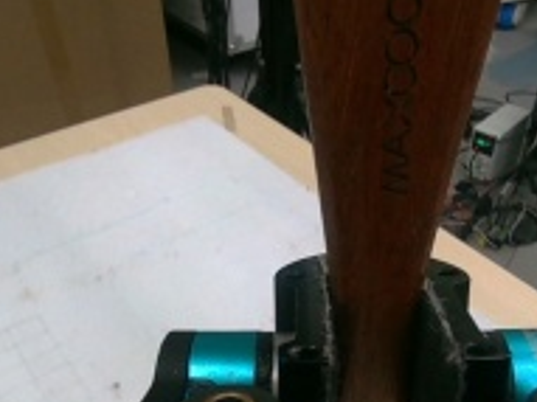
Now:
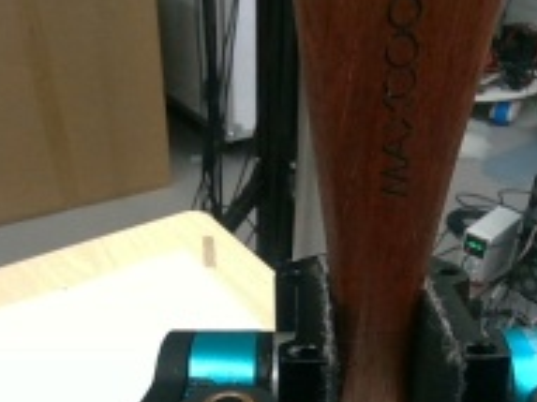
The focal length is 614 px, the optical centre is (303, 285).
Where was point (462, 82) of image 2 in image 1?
on the gripper
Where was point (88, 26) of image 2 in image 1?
out of view
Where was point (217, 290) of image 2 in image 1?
[240, 148]
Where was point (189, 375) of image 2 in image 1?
on the gripper
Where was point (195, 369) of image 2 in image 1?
on the gripper
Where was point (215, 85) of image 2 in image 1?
out of view
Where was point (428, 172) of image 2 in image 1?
on the gripper
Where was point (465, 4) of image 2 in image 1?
on the gripper
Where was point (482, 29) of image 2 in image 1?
on the gripper
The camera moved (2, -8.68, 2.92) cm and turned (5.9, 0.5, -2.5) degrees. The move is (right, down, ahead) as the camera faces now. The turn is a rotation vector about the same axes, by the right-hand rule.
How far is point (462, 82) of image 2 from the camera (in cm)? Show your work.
Same point in image 1: it moves with the camera, so can't triangulate
Estimated depth ≈ 6.9 cm
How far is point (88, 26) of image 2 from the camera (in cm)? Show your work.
Same point in image 1: out of view, so can't triangulate
Estimated depth ≈ 176.7 cm
